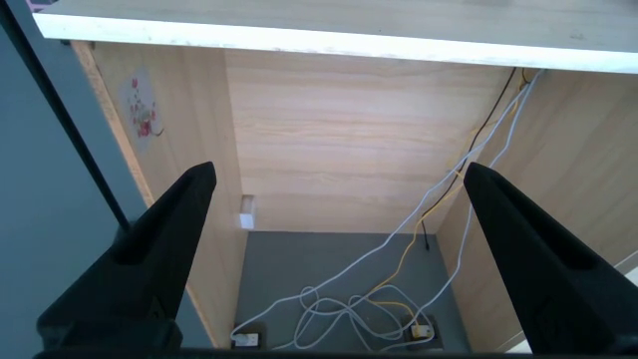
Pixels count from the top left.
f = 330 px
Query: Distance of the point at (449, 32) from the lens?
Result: That's 25.3 centimeters.
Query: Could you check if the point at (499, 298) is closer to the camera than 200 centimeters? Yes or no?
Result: yes
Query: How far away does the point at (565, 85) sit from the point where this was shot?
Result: I'd say 66.9 centimeters.
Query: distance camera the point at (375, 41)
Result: Estimated at 24.3 centimeters.
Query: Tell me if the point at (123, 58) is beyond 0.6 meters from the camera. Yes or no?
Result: no
